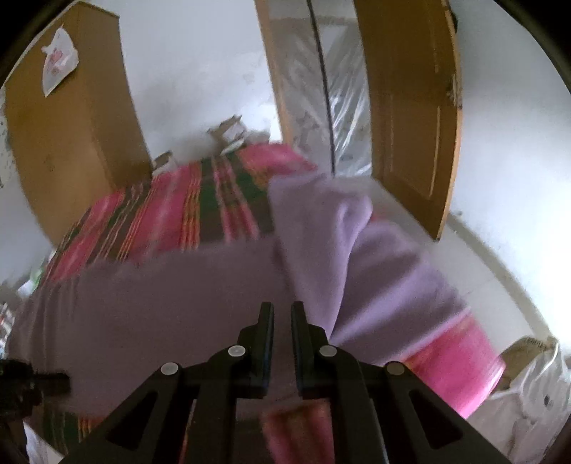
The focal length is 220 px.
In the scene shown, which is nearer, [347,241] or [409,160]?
[347,241]

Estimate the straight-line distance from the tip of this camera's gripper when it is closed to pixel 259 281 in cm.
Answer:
5.7

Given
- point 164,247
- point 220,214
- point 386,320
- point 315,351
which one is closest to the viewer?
point 315,351

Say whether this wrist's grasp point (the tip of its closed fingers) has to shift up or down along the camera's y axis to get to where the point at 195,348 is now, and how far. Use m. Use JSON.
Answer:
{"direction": "down", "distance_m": 0.034}

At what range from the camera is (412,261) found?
0.170m

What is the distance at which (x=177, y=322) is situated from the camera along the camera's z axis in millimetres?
154

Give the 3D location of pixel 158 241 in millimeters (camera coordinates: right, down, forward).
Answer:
(-181, -13, 281)

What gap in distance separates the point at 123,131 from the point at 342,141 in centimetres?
168.4

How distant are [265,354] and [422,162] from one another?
1429mm

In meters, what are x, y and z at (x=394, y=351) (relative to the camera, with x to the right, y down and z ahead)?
(0.070, 0.064, 0.115)

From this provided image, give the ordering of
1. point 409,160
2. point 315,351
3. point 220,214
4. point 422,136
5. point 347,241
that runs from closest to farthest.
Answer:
1. point 315,351
2. point 347,241
3. point 220,214
4. point 422,136
5. point 409,160

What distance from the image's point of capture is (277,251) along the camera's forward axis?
7.97 inches

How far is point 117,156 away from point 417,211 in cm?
186.5

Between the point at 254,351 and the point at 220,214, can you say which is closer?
the point at 254,351

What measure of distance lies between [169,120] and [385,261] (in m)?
1.537

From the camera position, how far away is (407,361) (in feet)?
0.359

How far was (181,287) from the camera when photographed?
18.5cm

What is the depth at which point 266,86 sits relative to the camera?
111.1 centimetres

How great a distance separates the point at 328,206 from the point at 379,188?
1713 millimetres

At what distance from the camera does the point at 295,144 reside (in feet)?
5.408

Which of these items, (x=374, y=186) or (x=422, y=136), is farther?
(x=374, y=186)

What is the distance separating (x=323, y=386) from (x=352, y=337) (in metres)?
0.077

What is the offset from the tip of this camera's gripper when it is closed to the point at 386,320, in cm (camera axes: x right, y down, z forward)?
(6.9, 1.2, 0.4)

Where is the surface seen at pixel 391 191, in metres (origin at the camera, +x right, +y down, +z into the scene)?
(0.870, -0.473, 1.579)

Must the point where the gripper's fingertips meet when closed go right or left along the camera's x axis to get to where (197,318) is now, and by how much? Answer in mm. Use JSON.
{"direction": "left", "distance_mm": 70}

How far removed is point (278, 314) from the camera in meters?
0.155

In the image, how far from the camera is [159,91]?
3.188 feet
